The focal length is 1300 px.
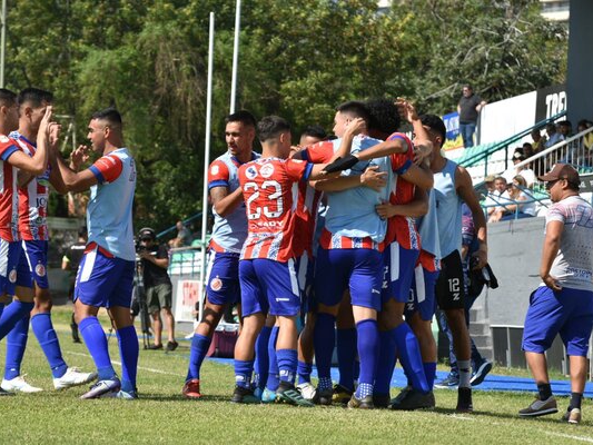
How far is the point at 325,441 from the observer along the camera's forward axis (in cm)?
748

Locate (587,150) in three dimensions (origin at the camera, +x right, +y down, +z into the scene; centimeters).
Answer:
(548, -135, 2436)

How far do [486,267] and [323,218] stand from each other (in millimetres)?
2156

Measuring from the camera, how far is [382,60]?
46.2 meters

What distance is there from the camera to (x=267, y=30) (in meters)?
45.5

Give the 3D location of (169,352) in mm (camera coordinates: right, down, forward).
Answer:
(-1923, 1966, 19709)

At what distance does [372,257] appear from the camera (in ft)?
30.7

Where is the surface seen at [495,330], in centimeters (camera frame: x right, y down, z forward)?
(297, 162, 1934)

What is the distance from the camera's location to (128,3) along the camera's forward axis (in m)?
45.5

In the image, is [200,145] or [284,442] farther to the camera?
[200,145]

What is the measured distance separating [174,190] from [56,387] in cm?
3520

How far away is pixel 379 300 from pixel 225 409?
1.39 metres

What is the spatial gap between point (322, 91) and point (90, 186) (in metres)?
35.1

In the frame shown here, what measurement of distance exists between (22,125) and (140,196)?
35851mm

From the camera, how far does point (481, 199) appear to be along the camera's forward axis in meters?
22.7

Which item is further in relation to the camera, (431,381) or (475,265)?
(475,265)

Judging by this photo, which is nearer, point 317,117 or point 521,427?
point 521,427

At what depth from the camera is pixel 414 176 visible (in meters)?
9.57

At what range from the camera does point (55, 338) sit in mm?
10412

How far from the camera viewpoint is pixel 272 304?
948 cm

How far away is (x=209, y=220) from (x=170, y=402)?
30.2 metres

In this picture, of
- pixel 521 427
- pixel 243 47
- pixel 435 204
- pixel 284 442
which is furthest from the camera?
pixel 243 47

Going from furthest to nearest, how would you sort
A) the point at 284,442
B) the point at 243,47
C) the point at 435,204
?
the point at 243,47
the point at 435,204
the point at 284,442
